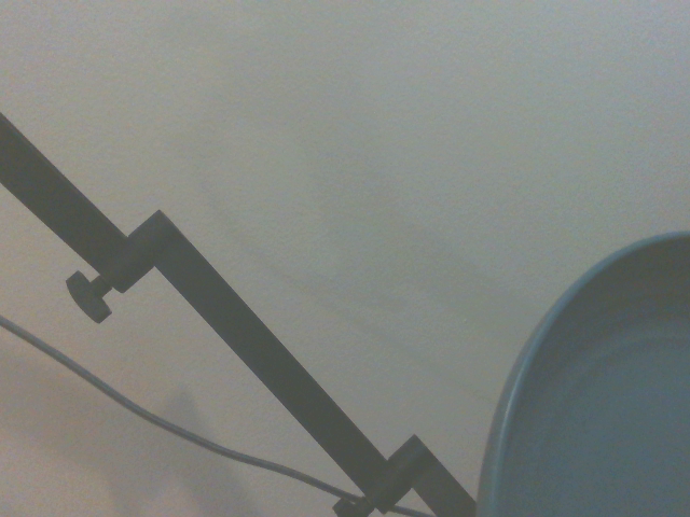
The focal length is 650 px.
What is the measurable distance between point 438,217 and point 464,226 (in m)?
0.027

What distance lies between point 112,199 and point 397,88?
247 mm

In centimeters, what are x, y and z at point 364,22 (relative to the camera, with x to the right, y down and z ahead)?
(1.9, -19.9, 53.3)

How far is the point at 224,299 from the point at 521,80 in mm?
338

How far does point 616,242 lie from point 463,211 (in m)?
0.165

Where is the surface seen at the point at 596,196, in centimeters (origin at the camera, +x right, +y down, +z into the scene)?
(24.0, -6.6, 61.8)

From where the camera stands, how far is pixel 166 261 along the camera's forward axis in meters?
0.410

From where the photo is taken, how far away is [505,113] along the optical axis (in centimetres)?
57.9

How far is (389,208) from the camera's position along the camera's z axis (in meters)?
0.565

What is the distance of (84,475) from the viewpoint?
1.785 feet

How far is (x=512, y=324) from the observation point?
24.45 inches

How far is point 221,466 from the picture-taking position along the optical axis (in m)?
0.574

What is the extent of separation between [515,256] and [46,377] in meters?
0.417

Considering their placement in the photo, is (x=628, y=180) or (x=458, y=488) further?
(x=628, y=180)

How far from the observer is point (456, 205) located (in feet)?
1.907

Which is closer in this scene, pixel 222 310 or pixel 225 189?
pixel 222 310

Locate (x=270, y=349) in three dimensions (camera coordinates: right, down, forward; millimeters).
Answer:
(-47, 54, 427)

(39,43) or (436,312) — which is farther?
(436,312)

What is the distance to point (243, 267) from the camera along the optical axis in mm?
541

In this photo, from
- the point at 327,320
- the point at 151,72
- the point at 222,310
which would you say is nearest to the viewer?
the point at 222,310

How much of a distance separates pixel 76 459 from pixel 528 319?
1.376ft

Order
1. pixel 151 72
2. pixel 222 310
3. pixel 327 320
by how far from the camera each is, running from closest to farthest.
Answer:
1. pixel 222 310
2. pixel 151 72
3. pixel 327 320

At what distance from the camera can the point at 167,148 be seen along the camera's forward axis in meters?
0.507
